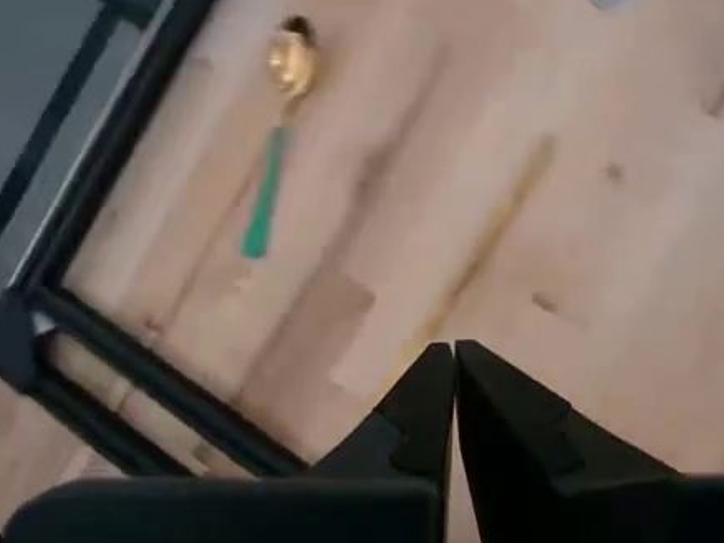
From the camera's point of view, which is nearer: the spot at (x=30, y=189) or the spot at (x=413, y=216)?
spot at (x=413, y=216)
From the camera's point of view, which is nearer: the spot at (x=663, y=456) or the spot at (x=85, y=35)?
spot at (x=663, y=456)
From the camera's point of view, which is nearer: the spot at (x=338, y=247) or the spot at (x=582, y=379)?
spot at (x=582, y=379)
